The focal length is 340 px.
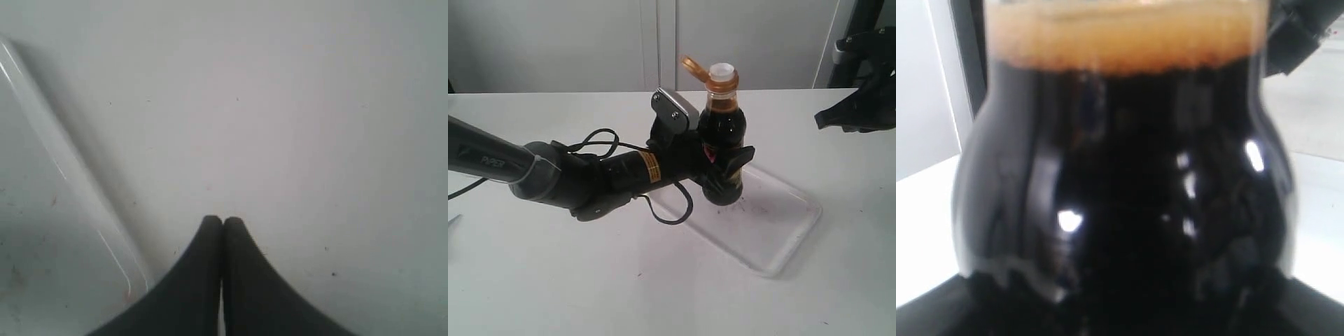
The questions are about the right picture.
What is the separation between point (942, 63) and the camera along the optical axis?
88.8cm

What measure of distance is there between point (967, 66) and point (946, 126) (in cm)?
17.3

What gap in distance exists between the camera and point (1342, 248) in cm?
33.8

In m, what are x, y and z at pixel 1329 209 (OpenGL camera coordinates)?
(0.242, -0.066, -0.400)

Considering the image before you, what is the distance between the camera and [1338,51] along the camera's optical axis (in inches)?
40.76

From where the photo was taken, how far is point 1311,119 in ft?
2.25

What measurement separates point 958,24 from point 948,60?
93 millimetres

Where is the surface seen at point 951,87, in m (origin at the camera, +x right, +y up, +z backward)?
(-0.446, 0.173, -0.928)

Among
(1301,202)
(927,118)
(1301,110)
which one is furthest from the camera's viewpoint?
(927,118)

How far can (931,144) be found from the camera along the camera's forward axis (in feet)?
3.05

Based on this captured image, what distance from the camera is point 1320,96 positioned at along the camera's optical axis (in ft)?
2.67

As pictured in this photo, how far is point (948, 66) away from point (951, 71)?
15mm

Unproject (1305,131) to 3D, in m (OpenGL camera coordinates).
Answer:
(0.337, 0.038, -0.630)

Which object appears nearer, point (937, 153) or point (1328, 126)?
point (1328, 126)

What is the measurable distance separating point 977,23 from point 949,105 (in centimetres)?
23.1

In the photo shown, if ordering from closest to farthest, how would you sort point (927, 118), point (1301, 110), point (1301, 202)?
point (1301, 202) < point (1301, 110) < point (927, 118)

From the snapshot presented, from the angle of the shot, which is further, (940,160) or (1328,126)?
(940,160)

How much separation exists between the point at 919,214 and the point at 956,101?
630mm

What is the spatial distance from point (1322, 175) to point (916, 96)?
88.3 cm

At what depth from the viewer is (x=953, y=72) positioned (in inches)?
36.26

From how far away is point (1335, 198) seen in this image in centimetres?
42.1

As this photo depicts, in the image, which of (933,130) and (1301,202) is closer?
(1301,202)

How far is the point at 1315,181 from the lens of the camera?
462 millimetres
